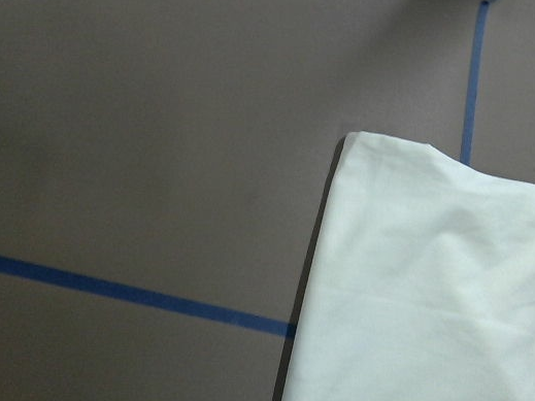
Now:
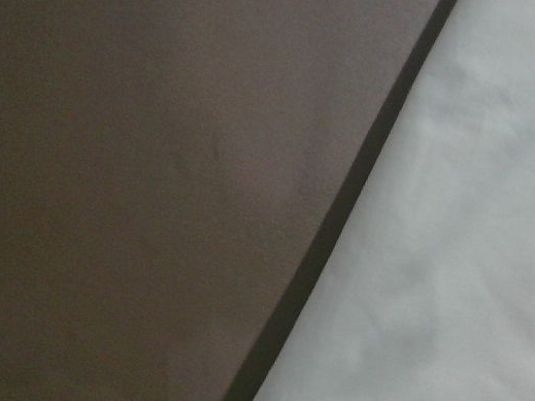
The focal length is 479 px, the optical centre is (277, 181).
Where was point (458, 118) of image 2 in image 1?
out of view
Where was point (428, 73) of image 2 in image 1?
out of view
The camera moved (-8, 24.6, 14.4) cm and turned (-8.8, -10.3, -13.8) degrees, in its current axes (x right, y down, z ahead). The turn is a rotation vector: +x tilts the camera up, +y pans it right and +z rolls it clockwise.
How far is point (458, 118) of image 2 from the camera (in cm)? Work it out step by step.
Match in image 1: out of view, so can't triangulate
Depth by eye ≈ 18.0 cm
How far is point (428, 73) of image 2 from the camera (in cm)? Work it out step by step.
Match in image 1: out of view, so can't triangulate
Depth by eye ≈ 17.9 cm
